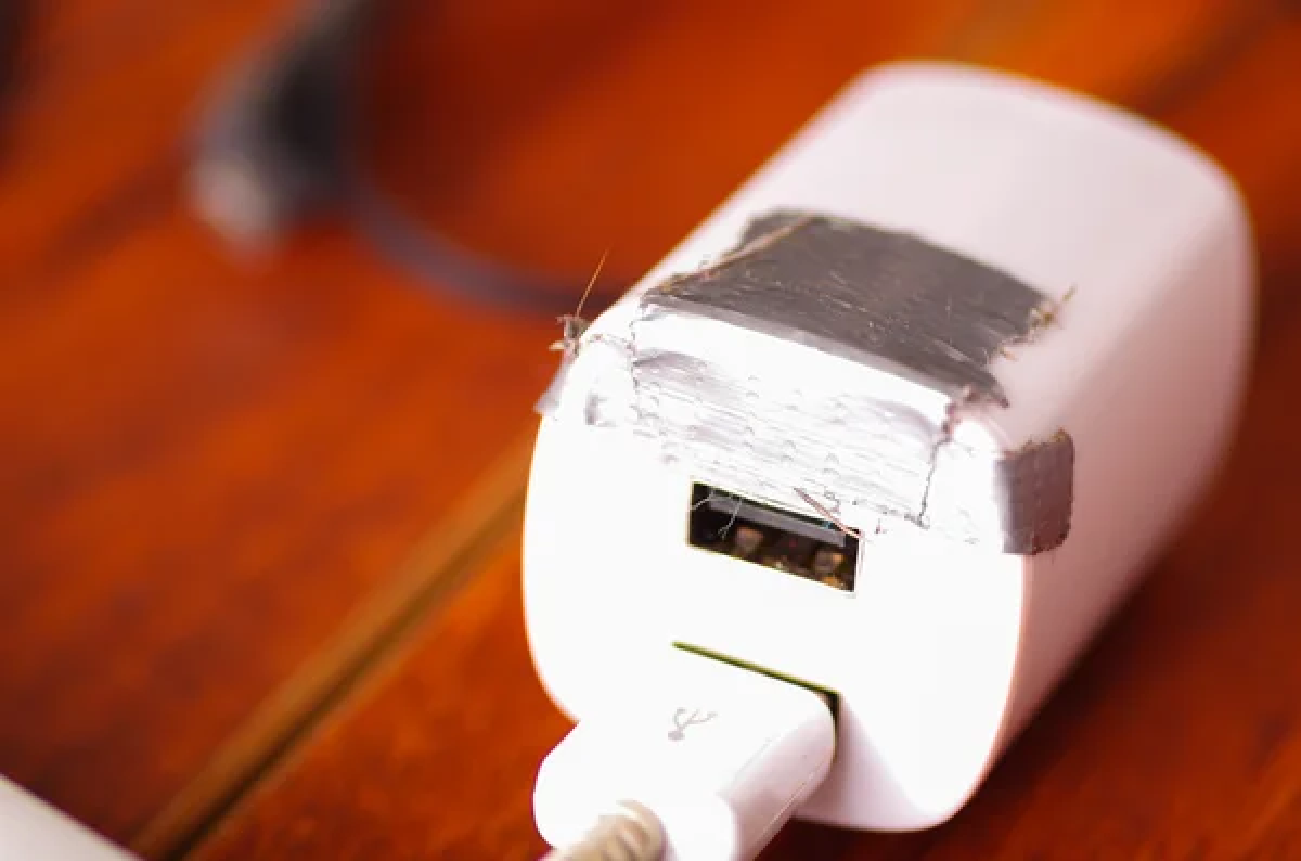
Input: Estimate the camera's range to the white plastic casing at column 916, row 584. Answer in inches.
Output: 7.7
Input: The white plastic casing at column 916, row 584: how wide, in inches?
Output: 1.6
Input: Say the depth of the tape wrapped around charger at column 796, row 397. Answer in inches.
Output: 7.7
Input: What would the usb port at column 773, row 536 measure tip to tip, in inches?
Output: 0.5
